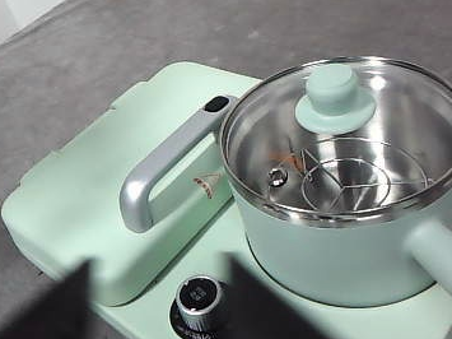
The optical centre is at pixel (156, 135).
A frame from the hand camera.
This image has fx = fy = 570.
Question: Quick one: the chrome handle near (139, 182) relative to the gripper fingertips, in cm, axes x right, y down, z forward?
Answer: (-1.4, 0.5, 30.3)

